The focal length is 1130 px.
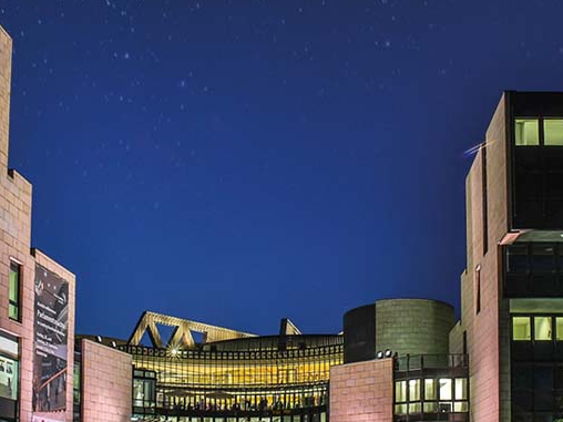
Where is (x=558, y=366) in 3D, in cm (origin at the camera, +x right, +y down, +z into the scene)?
(1749, 982, 7292)

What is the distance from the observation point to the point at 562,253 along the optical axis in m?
72.1

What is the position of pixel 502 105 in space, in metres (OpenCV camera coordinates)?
(14.09, -6.74, 72.80)

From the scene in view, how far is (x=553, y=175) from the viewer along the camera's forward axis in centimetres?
7087

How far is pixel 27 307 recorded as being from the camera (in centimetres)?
6521

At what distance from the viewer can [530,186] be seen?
7088 centimetres

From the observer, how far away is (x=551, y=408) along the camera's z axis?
72.1 metres

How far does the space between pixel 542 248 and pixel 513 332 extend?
5783mm

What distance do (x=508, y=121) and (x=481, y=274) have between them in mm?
13668

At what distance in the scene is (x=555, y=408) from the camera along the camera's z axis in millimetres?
72029

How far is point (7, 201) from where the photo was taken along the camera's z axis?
199 feet

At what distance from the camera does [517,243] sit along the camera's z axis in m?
72.4

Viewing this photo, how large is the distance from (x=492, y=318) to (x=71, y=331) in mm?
27994

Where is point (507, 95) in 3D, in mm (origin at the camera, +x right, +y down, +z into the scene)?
(14272, -7322, 72289)

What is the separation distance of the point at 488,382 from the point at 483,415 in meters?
3.21

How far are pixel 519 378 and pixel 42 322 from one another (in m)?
30.1

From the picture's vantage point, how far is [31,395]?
65109mm
